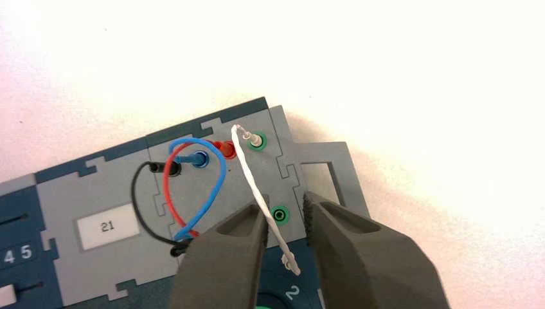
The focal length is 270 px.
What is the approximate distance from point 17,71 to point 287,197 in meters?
0.367

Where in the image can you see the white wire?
[260,194]

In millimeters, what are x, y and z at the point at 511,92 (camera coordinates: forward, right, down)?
(278, 247, -62)

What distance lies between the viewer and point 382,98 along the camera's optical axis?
0.948 ft

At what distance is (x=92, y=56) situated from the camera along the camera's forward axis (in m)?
0.321

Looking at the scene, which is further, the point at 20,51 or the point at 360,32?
the point at 20,51

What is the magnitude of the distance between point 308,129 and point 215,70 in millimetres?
124

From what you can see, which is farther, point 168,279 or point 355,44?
point 355,44

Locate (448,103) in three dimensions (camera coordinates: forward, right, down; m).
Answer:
(0.283, 0.185, -0.051)

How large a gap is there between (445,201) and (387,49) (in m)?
0.170

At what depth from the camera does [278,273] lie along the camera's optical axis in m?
0.201

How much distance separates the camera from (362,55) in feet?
0.965

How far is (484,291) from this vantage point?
26.9 cm

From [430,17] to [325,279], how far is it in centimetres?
30.6

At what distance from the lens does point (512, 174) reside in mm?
273

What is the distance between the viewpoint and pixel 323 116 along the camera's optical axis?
29.3 cm

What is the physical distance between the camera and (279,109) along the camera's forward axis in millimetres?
211

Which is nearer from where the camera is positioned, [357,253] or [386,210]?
[357,253]
